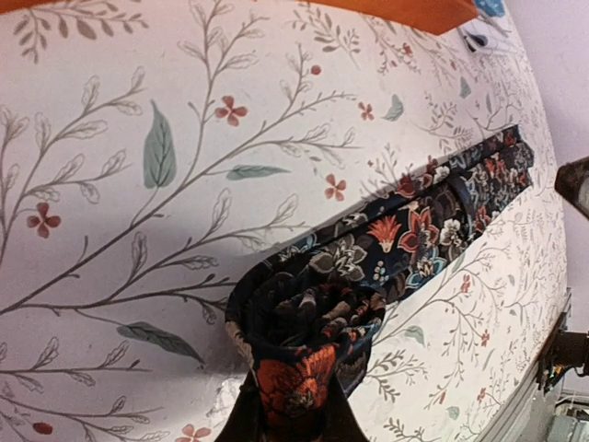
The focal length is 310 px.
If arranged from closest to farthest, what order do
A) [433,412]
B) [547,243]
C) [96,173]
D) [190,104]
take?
[96,173] → [190,104] → [433,412] → [547,243]

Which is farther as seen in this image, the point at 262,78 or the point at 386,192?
the point at 386,192

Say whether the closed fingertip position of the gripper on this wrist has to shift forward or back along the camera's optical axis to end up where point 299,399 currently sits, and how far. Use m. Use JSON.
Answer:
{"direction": "back", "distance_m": 0.030}

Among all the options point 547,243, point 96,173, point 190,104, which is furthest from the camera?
point 547,243

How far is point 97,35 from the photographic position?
0.098 meters

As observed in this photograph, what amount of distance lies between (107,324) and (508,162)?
34.3cm

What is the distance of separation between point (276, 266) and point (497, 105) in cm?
34.1

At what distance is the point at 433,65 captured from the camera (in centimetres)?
22.6

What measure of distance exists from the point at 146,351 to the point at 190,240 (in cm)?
4.6

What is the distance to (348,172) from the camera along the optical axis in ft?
0.524

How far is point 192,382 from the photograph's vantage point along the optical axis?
10.9 centimetres

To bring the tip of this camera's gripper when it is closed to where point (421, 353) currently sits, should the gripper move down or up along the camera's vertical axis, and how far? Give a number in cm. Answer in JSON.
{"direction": "down", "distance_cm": 3.8}

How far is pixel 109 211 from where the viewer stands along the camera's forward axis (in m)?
0.100

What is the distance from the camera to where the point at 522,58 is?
1.477 feet

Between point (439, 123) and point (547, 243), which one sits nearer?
point (439, 123)

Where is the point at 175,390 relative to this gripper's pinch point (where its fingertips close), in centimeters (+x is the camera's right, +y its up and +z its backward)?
(-4.6, -1.6, -1.1)

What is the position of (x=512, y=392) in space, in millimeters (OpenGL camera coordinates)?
(278, -222, -285)

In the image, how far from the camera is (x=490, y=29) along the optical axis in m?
0.347

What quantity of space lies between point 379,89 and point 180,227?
0.476ft

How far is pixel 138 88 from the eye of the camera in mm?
108

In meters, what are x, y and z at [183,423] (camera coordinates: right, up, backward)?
(-0.044, -0.084, -0.104)

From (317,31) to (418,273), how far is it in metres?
0.150

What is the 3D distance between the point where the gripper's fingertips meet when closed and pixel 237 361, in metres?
0.035

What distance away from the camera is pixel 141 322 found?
0.102 m

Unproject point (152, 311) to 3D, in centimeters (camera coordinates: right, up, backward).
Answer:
(-5.1, -3.5, -10.4)

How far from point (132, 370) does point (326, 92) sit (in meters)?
0.158

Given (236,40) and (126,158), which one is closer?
(126,158)
